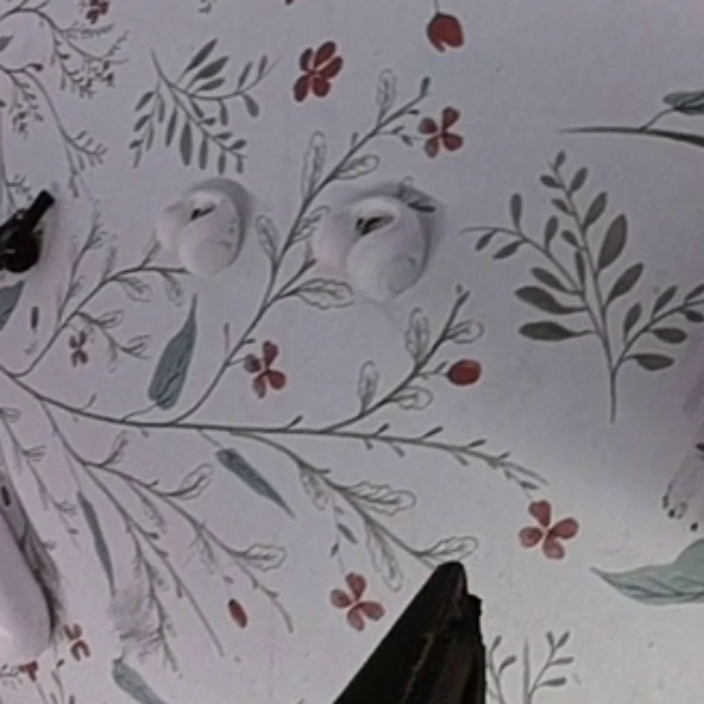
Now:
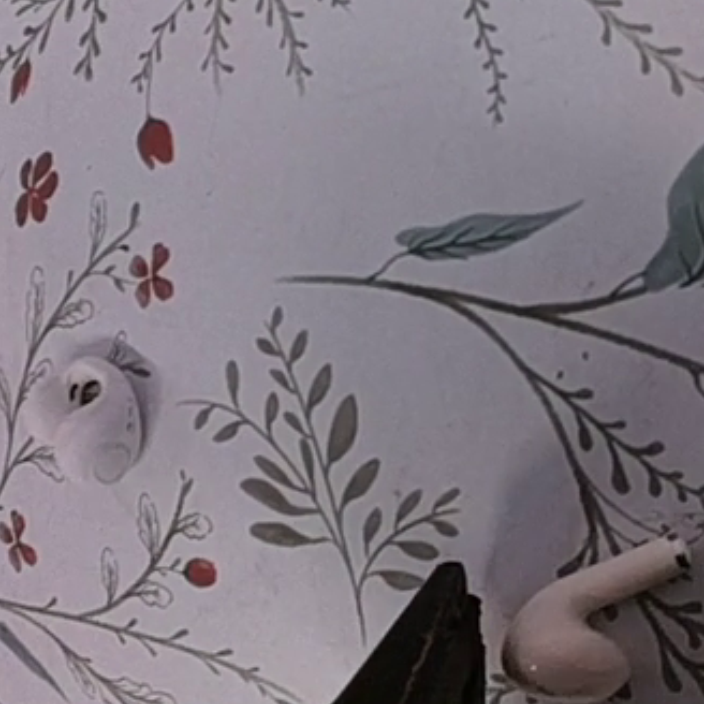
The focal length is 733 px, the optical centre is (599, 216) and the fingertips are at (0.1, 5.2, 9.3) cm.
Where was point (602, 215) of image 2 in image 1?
out of view
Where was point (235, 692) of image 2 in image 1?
[480, 480]
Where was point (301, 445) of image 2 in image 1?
[575, 256]
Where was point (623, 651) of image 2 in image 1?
out of view
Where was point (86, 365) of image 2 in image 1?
[378, 201]
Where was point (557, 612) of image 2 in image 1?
out of view
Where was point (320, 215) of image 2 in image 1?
[599, 84]
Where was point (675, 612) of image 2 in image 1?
out of view
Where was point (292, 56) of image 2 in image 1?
out of view
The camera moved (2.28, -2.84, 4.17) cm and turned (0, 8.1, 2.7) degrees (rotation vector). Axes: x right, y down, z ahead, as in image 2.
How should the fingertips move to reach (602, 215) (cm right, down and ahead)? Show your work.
In image 1: out of view, so can't triangulate
Depth by eye ≈ 10.9 cm
Right of the camera = (x - centre x) · depth / focal length = (602 - 599) · 10.9 / 733 = 0.0 cm
Down from the camera = (y - centre y) · depth / focal length = (215 - 216) · 10.9 / 733 = 0.0 cm
From the fingertips = (right, down, depth) - fingertips = (0.0, 0.0, 10.9) - (0.1, 5.2, 9.3) = (-0.1, -5.2, 1.6) cm
Between the fingers? no
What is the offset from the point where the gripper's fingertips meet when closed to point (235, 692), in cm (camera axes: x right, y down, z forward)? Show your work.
In image 1: (480, 480)
Lens distortion: too large to triangulate
Depth by eye ≈ 10.3 cm
Right of the camera ≈ -6.7 cm
Down from the camera ≈ 8.7 cm
From the fingertips = (right, down, depth) - fingertips = (-6.7, 8.7, 10.3) - (0.1, 5.2, 9.3) = (-6.8, 3.5, 1.0) cm
Between the fingers? no
